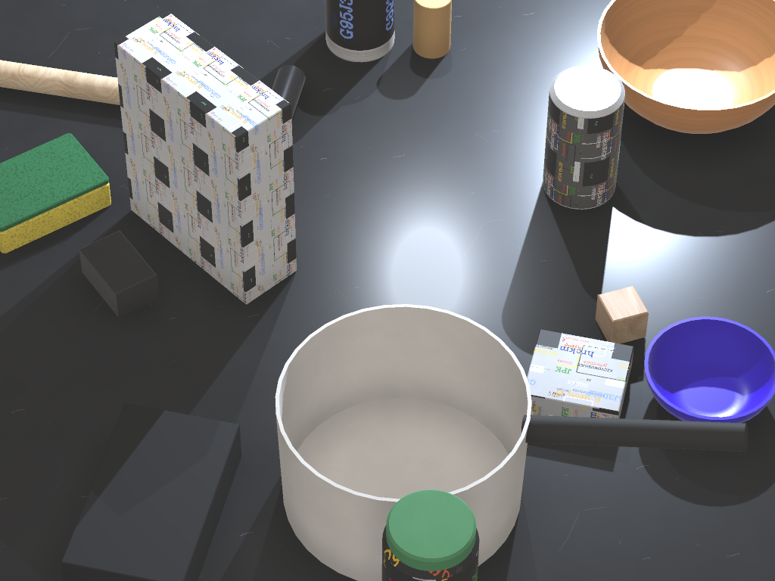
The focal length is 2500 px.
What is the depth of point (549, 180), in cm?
223.4
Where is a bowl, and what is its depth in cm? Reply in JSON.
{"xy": [711, 370], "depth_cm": 211.2}
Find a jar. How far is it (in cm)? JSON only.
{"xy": [430, 539], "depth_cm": 182.1}
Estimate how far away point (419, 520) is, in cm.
183.3
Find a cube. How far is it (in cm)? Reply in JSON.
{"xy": [621, 315], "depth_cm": 211.4}
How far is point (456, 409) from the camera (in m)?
2.082
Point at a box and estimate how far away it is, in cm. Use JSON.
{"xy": [208, 156], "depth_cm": 206.9}
